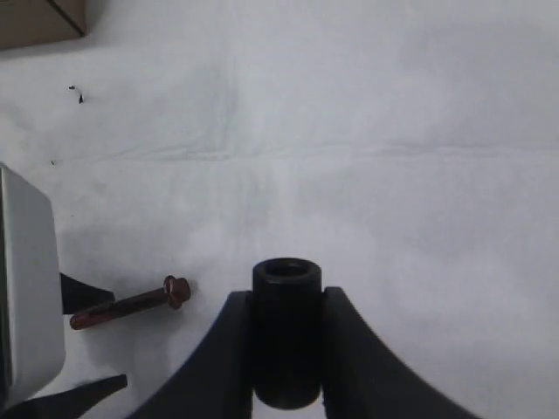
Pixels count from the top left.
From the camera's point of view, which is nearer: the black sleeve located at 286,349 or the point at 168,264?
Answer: The black sleeve located at 286,349, by the look of it.
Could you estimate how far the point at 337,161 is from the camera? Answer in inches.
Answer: Maybe 10.7 inches.
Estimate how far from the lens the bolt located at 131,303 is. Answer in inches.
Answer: Approximately 10.3 inches.
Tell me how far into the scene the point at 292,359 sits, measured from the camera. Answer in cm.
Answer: 9.8 centimeters from the camera.
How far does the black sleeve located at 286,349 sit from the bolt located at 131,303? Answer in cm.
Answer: Roughly 19.0 centimeters in a straight line.
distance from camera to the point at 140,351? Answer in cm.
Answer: Close to 26.7 centimeters.
